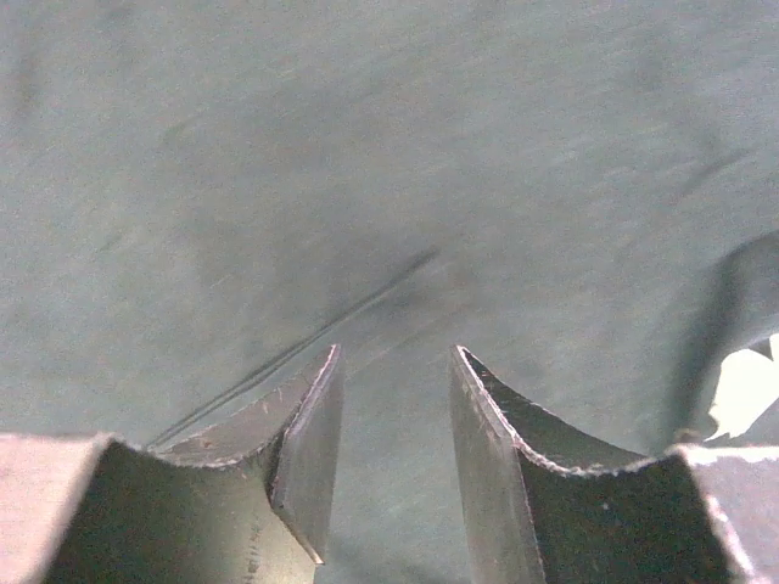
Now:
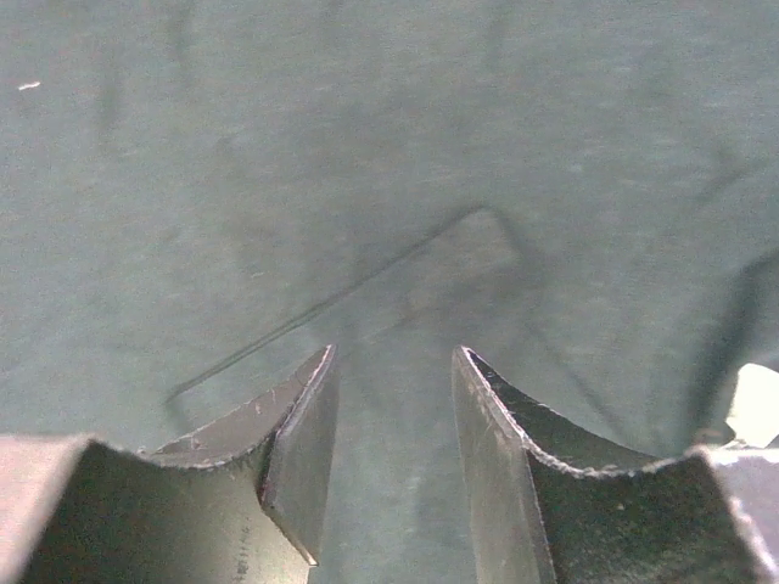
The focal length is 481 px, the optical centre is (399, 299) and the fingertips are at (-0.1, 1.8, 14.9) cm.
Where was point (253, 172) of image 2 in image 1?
[206, 167]
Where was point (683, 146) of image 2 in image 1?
[672, 133]
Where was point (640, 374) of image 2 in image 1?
[625, 367]
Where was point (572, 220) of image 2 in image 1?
[559, 214]
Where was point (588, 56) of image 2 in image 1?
[581, 39]
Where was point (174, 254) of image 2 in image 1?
[118, 260]
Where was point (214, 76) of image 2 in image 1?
[158, 53]
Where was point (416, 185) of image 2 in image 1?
[395, 180]
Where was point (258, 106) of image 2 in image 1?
[211, 89]
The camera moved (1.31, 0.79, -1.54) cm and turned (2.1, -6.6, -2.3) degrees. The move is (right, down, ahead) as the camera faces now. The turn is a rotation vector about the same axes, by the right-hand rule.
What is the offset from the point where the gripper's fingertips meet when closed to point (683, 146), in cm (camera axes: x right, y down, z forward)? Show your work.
Match in image 1: (672, 133)
Lens distortion: small
Corrected for the turn = (672, 133) rotated by (-2.1, 6.6, 2.3) degrees = (754, 153)
Disparity in x = 754 - 683 = 71 px
Pixels from centre = 754 - 399 = 355 px
Depth = (focal length * move right - pixels from centre * move ahead) / disparity = (481 * 1.31 - 355 * (-1.54)) / 71 = (630.11 - (-546.7)) / 71 = 1176.81 / 71 = 16.6 cm
Right of the camera ~ 10.0 cm
Down from the camera ~ -5.4 cm
From the fingertips = (right, down, depth) - fingertips = (10.0, -5.4, 16.6) - (-0.1, 1.8, 14.9) = (10.1, -7.2, 1.7) cm
Between the fingers? no
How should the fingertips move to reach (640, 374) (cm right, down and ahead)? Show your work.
Match in image 1: (625, 367)
Lens distortion: small
Corrected for the turn = (625, 367) rotated by (-2.1, 6.6, 2.3) degrees = (695, 401)
Disparity in x = 695 - 640 = 55 px
Pixels from centre = 695 - 399 = 296 px
Depth = (focal length * move right - pixels from centre * move ahead) / disparity = (481 * 1.31 - 296 * (-1.54)) / 55 = (630.11 - (-455.84)) / 55 = 1085.95 / 55 = 19.7 cm
Right of the camera ~ 10.0 cm
Down from the camera ~ 3.1 cm
From the fingertips = (right, down, depth) - fingertips = (10.0, 3.1, 19.7) - (-0.1, 1.8, 14.9) = (10.1, 1.3, 4.8) cm
Between the fingers? no
